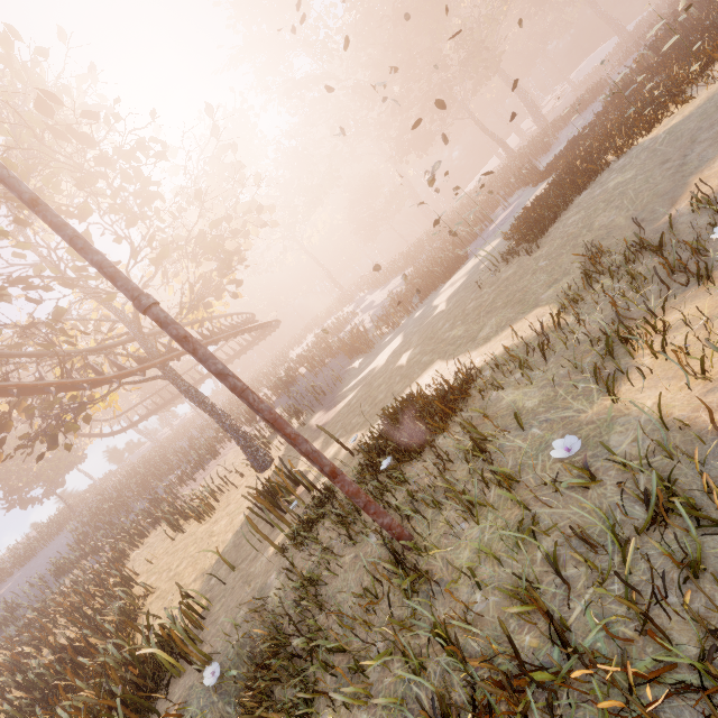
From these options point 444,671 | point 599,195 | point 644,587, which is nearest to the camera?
point 644,587

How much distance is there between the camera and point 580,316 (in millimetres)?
5332

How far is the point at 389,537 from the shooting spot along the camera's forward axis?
420cm

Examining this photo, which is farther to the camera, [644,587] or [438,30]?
[438,30]

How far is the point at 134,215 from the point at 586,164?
1557cm

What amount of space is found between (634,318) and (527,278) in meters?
4.10

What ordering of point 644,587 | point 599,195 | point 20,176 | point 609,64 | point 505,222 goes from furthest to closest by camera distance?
point 609,64
point 505,222
point 20,176
point 599,195
point 644,587

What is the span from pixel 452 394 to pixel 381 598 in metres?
3.13

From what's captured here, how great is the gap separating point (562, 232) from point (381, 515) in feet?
27.0

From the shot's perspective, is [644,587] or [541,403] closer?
[644,587]

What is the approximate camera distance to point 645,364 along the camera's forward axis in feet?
12.0

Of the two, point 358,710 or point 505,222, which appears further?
point 505,222

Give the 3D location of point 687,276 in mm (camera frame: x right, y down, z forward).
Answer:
(3760, -945, 4113)

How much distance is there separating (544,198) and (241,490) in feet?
52.7

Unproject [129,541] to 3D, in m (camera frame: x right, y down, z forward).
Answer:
(-12.18, 9.68, 19.06)

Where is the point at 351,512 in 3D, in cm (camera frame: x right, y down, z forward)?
(-12, 242, 568)

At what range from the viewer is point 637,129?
9.54m

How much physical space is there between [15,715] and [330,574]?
55.3ft

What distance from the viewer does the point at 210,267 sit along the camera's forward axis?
15.9 metres

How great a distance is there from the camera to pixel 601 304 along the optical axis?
521 centimetres

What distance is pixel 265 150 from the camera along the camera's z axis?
1807 inches

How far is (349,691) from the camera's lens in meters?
2.87

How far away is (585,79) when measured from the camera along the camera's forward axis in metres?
54.7
